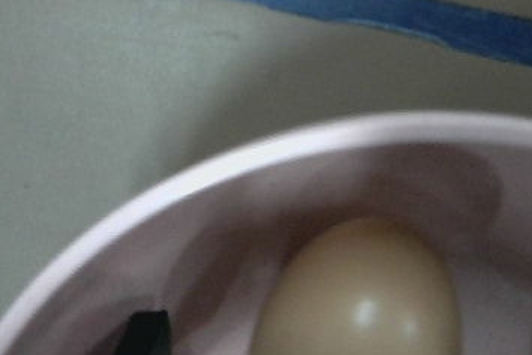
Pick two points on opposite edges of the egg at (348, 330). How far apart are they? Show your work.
Actual span ≈ 4.0 cm
Edges: (255, 330), (459, 330)
Span in the image = 459 - 255 = 204 px
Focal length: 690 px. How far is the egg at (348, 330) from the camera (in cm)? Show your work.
Depth = focal length * actual span / span in the image = 690 * 4.0 / 204 = 13.5 cm
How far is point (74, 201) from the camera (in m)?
0.162
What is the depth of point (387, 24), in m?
0.150
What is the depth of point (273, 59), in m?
0.153
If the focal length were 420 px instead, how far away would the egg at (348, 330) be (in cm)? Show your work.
Depth = focal length * actual span / span in the image = 420 * 4.0 / 204 = 8.2 cm
